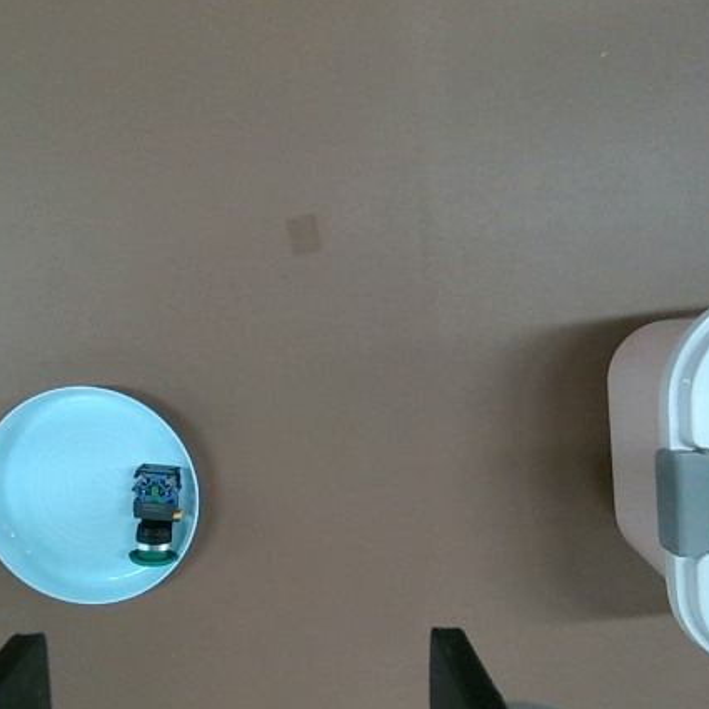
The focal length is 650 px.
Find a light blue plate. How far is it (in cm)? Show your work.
Position in the image: (54, 499)
Endpoints: (86, 387), (86, 603)
Size in pixels = 603 - 387 = 216 px
Real size ≈ 18.3 cm
Depth = focal length × real size / size in pixels = 650 × 18.3 / 216 = 55.1 cm
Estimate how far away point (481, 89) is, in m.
0.49
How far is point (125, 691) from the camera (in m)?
0.57
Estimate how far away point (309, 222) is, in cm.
51.2
